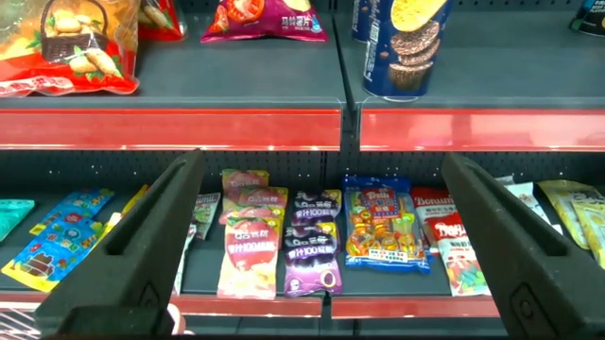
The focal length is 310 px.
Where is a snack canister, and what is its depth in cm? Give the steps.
Location: (408, 20)
Edges: (368, 43), (436, 51)
Apparent size = sqrt((436 - 368)^2 + (51 - 43)^2) = 68 px
Actual size: about 6.1 cm
Distance from the camera = focal length * actual size / apparent size = 310 * 6.1 / 68 = 27.8 cm
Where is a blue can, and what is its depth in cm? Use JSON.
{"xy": [362, 23], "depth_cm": 40.3}
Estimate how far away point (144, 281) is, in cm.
7.9
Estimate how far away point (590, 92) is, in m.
0.32
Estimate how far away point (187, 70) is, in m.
0.35
